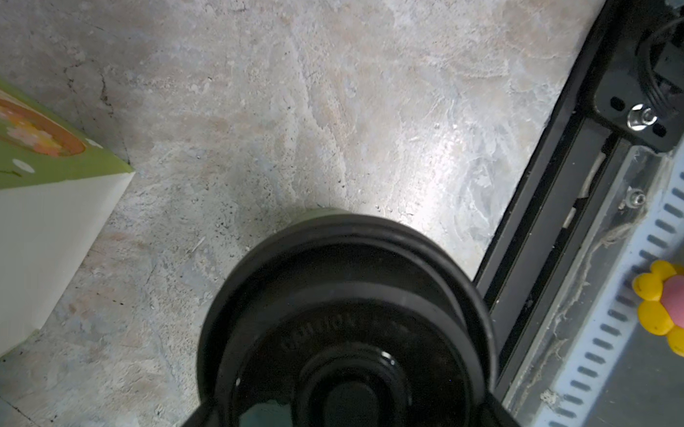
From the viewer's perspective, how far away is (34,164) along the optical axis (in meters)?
0.127

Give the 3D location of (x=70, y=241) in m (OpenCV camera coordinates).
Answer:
(-0.135, 0.013, 0.165)

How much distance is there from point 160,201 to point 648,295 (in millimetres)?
314

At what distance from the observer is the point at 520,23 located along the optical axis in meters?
0.196

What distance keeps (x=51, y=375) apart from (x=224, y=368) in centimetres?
20.0

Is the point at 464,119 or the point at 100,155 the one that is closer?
the point at 100,155

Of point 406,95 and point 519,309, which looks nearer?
point 406,95

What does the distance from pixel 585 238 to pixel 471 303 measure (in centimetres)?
18.1

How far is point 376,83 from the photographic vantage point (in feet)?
0.634

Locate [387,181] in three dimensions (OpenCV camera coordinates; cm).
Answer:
(2.8, -1.8, 20.3)

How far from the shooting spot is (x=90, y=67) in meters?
0.177

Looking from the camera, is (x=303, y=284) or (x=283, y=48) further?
(x=283, y=48)

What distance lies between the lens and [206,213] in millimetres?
195

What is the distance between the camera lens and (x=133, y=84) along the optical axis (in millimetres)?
181

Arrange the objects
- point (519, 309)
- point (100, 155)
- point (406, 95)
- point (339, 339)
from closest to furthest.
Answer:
point (339, 339)
point (100, 155)
point (406, 95)
point (519, 309)

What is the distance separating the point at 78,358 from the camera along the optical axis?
0.201 meters

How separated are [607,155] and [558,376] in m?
0.148

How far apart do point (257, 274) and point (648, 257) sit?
0.274 metres

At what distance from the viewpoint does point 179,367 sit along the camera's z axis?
208mm

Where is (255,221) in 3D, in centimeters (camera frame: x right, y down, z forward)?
(-5.2, 0.5, 19.9)

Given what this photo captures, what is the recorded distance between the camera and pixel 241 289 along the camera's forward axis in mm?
92

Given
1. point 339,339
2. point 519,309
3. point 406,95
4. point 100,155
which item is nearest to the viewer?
point 339,339

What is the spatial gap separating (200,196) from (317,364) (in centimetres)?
14.6
